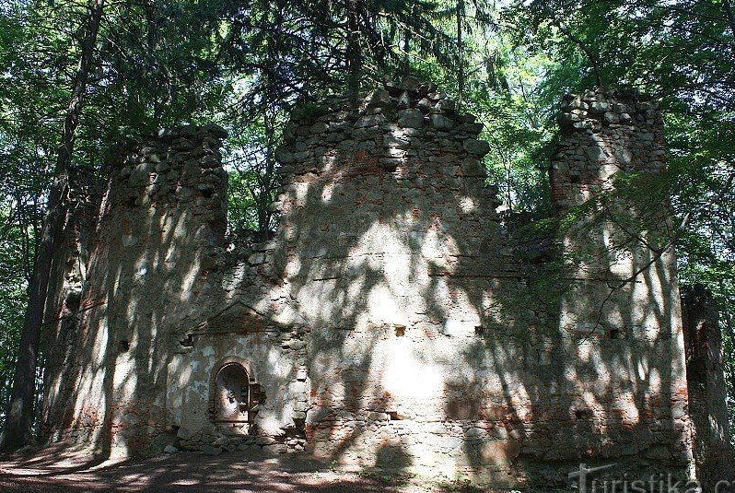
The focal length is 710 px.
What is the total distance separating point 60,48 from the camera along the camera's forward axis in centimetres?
1423

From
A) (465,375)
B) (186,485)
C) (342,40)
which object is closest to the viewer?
(186,485)

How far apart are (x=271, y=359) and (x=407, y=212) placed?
2914 mm

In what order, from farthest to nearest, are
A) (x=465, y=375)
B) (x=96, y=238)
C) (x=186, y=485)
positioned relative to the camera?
1. (x=96, y=238)
2. (x=465, y=375)
3. (x=186, y=485)

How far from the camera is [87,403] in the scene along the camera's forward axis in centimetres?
1129

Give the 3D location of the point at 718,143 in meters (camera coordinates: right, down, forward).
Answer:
(3.95, -1.16, 8.04)

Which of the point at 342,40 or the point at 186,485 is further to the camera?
the point at 342,40

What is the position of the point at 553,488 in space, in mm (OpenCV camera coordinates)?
(2514, 3282, 9599)

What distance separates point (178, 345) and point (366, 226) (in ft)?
10.9

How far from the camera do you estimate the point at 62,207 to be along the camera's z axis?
43.7ft

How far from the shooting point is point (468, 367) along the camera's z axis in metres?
9.91

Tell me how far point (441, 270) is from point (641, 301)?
118 inches

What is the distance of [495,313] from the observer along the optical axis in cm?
1023

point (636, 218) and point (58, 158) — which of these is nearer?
point (636, 218)

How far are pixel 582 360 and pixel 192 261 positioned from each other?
19.9ft

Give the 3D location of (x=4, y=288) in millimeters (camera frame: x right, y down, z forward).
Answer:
(-11785, 1377, 23147)

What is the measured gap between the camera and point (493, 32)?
15.2 meters

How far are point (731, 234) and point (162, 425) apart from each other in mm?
14371

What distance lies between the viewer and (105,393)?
11.0m

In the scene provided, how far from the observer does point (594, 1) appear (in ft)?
41.9

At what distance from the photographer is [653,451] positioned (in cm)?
993

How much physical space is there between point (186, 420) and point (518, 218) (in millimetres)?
6348

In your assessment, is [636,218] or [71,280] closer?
[636,218]
